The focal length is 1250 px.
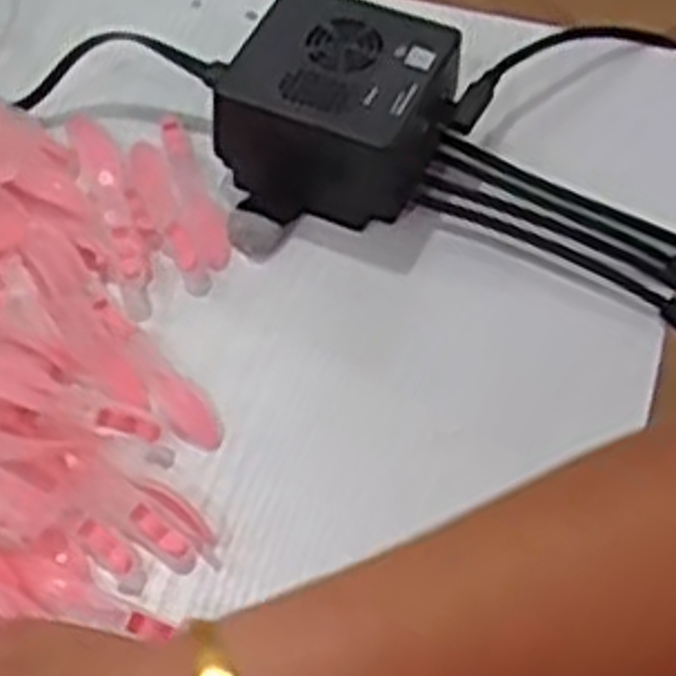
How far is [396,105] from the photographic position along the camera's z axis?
18.56 inches

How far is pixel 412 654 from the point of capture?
12.66 inches

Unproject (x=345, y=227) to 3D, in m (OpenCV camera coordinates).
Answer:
(0.003, -0.043, 0.502)

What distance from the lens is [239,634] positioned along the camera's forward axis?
1.059ft

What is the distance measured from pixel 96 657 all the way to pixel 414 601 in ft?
0.28

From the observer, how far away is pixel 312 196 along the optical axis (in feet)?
1.63

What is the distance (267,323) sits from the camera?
472 mm

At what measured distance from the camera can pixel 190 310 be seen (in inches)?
18.62

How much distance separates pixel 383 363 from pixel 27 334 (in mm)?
132

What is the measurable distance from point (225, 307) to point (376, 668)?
0.19 meters

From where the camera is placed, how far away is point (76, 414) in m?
0.43

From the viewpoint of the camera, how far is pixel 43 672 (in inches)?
12.16

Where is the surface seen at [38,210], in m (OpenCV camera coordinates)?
(-0.116, -0.050, 0.482)

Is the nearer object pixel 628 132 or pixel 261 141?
pixel 261 141

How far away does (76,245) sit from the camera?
47.5 centimetres

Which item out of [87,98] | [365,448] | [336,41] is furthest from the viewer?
[87,98]

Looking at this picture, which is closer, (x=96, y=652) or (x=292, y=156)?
(x=96, y=652)

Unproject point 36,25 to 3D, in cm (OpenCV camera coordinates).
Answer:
(-13.5, -13.9, 56.3)

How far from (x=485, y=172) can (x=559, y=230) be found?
0.04 m

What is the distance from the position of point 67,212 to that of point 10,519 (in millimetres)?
136

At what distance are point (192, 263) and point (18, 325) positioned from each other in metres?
0.07

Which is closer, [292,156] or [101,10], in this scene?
[292,156]

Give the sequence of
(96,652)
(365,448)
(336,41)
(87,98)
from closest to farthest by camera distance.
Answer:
(96,652) < (365,448) < (336,41) < (87,98)
